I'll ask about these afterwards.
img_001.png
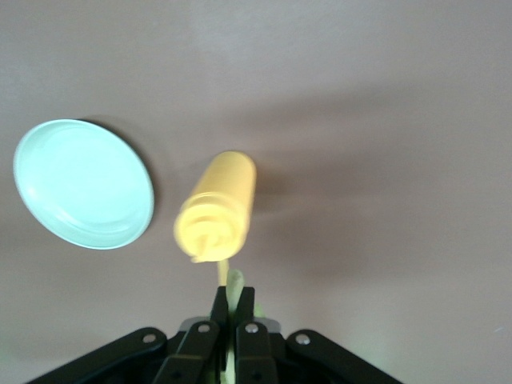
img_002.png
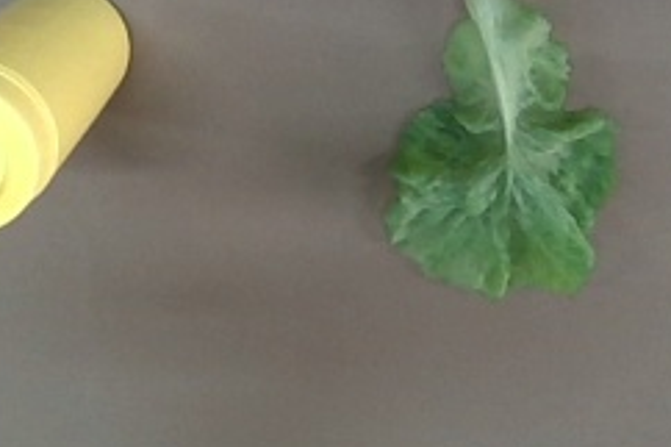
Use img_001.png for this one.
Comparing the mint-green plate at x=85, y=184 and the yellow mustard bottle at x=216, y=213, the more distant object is the mint-green plate.
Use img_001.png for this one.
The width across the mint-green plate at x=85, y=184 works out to 20 centimeters.
